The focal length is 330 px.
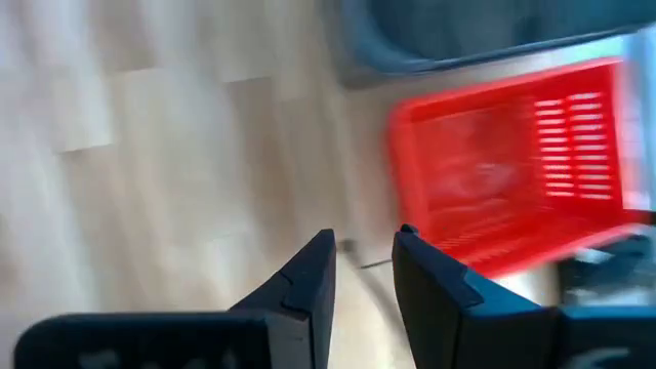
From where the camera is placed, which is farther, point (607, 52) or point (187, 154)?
point (607, 52)

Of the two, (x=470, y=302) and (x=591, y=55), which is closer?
(x=470, y=302)

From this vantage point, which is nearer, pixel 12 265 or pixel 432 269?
pixel 432 269

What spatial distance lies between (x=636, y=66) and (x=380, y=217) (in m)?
0.312

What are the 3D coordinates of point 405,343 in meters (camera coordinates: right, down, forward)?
(0.070, 0.156, 0.326)

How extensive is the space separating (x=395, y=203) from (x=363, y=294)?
90 millimetres

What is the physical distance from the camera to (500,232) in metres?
0.289

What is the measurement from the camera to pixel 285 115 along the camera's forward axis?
27.2 centimetres

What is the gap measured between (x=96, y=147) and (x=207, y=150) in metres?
0.078

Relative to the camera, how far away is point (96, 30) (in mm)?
235

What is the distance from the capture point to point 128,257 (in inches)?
10.13

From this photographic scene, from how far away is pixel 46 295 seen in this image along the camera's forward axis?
247 millimetres

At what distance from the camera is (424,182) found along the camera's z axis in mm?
276

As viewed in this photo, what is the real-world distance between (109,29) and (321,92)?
0.528ft

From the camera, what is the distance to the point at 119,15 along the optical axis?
23.8 cm

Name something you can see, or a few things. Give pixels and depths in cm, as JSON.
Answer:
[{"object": "red basket", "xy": [513, 163], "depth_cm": 30.3}]

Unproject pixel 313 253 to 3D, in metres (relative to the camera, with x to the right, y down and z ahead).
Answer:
(-0.005, 0.017, 0.084)

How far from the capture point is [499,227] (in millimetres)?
296
